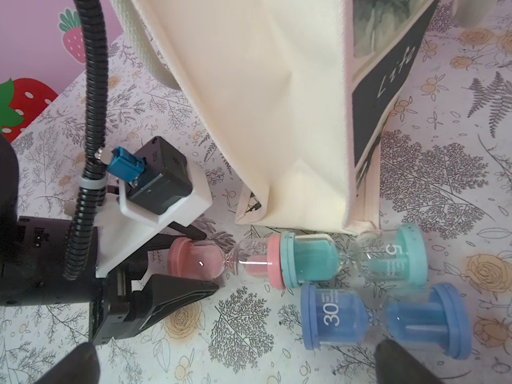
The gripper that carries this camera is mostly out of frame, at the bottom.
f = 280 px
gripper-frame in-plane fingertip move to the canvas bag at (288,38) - 0.026 meters to the right, then 0.092 meters up
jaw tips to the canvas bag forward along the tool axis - 0.098 meters
